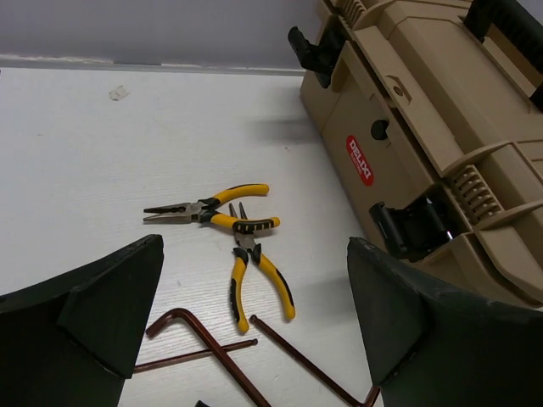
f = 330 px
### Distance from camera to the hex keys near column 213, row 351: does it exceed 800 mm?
no

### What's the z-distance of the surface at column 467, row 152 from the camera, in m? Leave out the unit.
0.290

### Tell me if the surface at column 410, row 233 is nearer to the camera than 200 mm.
no

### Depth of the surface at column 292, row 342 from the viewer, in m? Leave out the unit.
0.367

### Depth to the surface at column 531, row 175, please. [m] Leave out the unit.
0.258

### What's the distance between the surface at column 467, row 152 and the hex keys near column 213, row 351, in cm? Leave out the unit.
30.5

